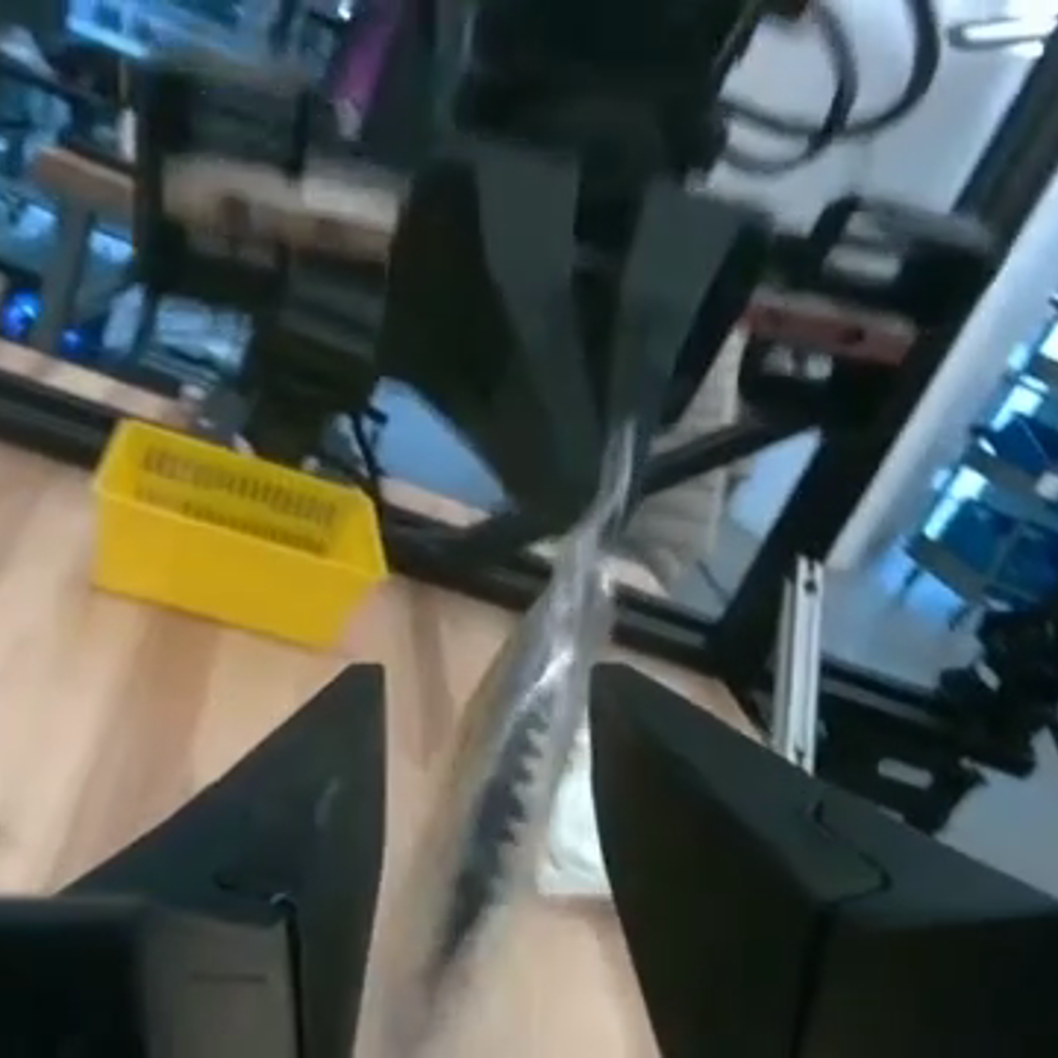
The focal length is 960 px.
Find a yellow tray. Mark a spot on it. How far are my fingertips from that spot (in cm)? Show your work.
Where the fingertips would meet: at (502, 704), depth ≈ 11.0 cm
Yellow tray: at (236, 542), depth ≈ 47.6 cm
Ahead = object depth - fingertip depth = 47.6 - 11.0 = 36.6 cm
Right of the fingertips ≈ -9.9 cm
Down from the fingertips ≈ -1.7 cm
Straight-line distance = √(ahead² + right² + down²) = √(36.6² + (-9.9)² + (-1.7)²) = 38.0 cm
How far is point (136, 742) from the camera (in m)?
0.394
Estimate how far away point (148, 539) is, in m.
0.471
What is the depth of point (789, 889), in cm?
6.2
